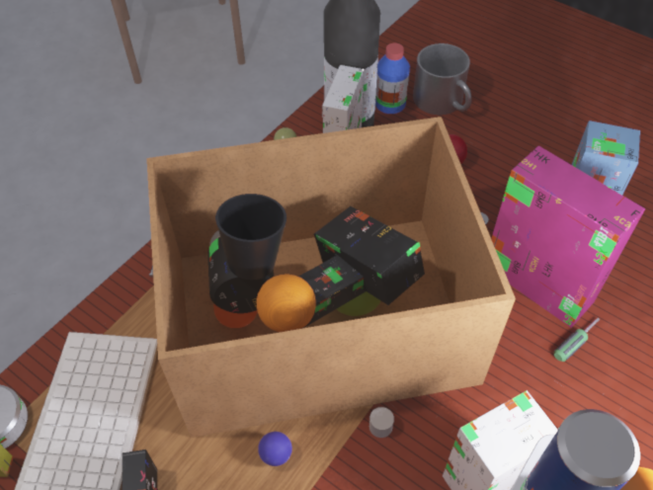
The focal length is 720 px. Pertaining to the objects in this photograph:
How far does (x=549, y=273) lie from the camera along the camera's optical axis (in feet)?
3.279

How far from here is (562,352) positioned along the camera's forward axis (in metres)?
0.993

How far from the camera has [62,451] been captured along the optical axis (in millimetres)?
920

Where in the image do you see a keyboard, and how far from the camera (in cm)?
(81, 444), 92.3 cm

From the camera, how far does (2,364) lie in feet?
6.320

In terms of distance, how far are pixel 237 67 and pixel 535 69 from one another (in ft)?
4.891

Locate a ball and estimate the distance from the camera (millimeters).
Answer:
(275, 449), 892 millimeters

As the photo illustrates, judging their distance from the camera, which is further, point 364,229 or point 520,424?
point 364,229

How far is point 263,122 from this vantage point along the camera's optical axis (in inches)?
97.13

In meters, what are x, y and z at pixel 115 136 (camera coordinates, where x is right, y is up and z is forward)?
(-0.714, 0.365, 2.433)

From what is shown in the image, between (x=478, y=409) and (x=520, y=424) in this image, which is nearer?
(x=520, y=424)

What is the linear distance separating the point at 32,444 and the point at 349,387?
416 mm

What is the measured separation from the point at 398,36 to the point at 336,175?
0.536 meters

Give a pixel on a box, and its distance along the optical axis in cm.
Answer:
(560,233), 93.5 cm

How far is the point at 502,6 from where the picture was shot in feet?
4.909

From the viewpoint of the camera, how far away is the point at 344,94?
1.090 metres

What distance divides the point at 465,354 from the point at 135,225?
152.1cm

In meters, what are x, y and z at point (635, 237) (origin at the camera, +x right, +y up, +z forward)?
(0.489, 0.012, 1.136)

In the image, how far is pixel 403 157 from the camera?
1.026 meters
